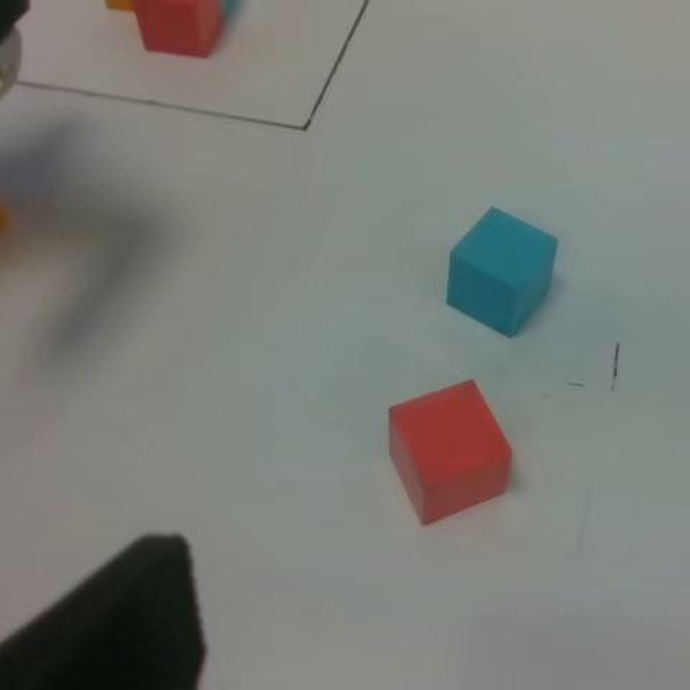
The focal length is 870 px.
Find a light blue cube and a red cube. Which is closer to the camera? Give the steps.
Light blue cube: at (500, 270), depth ≈ 41.3 cm
Red cube: at (449, 449), depth ≈ 35.3 cm
Comparison: 35.3 < 41.3
Closer to the camera: red cube
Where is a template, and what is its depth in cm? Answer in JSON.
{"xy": [273, 86], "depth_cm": 54.4}
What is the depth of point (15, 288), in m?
0.432
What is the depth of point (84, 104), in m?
0.519
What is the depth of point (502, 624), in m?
0.348
